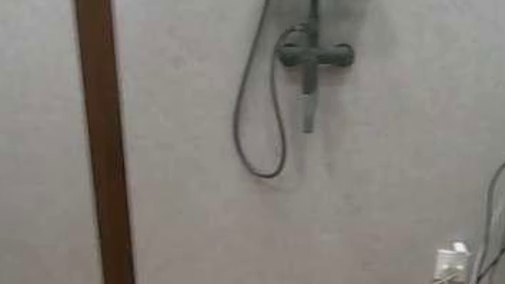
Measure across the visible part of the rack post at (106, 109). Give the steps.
Actual size ~ 4.3 cm
Edges: (85, 112), (119, 108)
Size in pixels = sqrt((119 - 85)**2 + (112 - 108)**2) = 34 px
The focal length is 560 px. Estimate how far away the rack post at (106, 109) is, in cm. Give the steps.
Distance from the camera = focal length * actual size / size in pixels = 560 * 4.3 / 34 = 70.8 cm
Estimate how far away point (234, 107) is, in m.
1.511
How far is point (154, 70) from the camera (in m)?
1.518
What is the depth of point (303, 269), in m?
1.621
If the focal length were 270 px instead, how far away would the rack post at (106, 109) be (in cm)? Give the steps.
Distance from the camera = focal length * actual size / size in pixels = 270 * 4.3 / 34 = 34.1 cm
